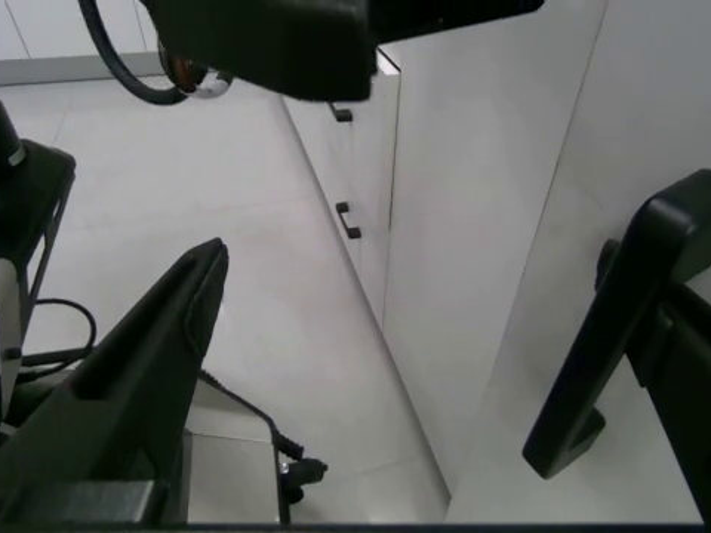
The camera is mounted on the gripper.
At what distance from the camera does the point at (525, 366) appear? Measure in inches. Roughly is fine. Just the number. 14
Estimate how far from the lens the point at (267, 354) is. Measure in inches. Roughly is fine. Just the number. 35
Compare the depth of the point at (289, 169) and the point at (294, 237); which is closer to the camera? point at (294, 237)
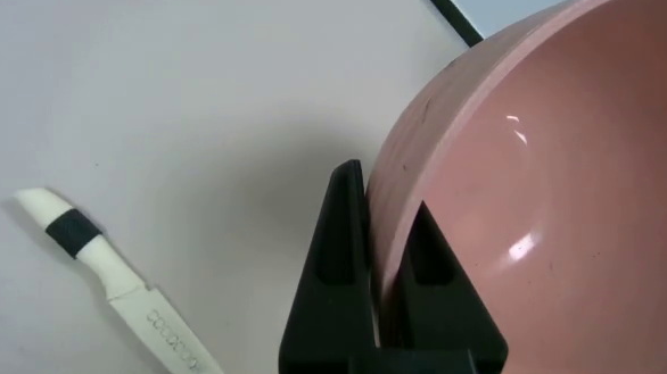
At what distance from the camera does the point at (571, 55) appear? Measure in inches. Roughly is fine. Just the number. 5
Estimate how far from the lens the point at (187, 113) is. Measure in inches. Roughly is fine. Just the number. 14
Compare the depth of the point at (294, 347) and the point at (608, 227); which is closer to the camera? point at (294, 347)
